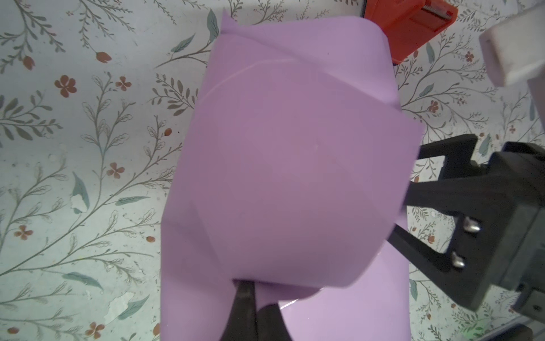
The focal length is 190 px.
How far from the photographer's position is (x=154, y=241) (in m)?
0.187

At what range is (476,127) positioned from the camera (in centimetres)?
27.0

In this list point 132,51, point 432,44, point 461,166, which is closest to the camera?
point 461,166

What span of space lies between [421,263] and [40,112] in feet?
1.015

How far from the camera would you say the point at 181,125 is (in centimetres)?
18.9

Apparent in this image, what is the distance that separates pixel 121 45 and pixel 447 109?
394mm

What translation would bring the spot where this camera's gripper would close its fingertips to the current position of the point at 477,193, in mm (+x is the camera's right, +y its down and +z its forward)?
(106, -40, -4)

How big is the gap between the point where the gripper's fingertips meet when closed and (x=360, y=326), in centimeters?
11.2

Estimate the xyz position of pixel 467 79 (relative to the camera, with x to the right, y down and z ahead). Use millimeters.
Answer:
(293, -116, 264)

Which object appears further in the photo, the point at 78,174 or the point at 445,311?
the point at 445,311

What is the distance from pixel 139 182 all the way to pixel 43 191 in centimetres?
7.8

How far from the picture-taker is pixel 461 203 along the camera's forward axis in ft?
0.311

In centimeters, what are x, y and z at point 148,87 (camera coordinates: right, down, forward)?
(-10.3, -7.3, 18.3)

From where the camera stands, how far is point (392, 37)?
0.651ft

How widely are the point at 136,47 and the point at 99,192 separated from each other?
131mm

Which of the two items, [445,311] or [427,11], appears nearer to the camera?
[427,11]

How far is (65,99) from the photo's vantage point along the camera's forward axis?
169mm

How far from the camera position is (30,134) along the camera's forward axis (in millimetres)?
165

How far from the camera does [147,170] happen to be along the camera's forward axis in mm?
184

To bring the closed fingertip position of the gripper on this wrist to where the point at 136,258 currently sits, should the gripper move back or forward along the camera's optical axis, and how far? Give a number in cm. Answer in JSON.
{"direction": "forward", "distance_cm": 9.0}

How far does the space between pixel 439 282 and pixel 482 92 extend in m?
0.315

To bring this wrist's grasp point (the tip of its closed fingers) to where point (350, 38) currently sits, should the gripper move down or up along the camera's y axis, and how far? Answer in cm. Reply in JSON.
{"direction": "up", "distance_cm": 14.2}

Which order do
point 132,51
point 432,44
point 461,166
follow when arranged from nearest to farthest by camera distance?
point 461,166 < point 132,51 < point 432,44

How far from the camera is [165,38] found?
18.4cm

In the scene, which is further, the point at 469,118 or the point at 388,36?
the point at 469,118

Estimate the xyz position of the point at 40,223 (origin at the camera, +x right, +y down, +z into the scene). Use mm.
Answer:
(-191, 45, 168)

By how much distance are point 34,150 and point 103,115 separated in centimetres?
6.2
